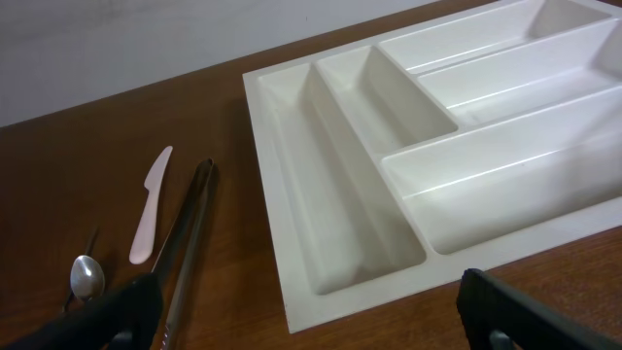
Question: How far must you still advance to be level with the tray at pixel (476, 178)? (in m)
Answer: 0.181 m

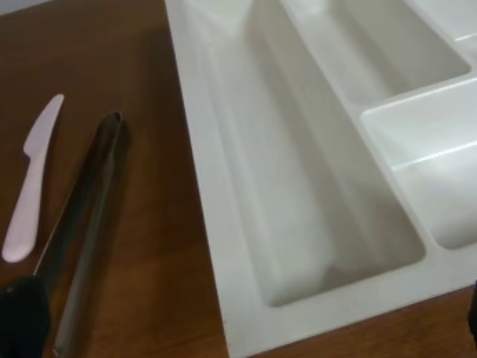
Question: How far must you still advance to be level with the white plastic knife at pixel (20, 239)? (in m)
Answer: 0.162 m

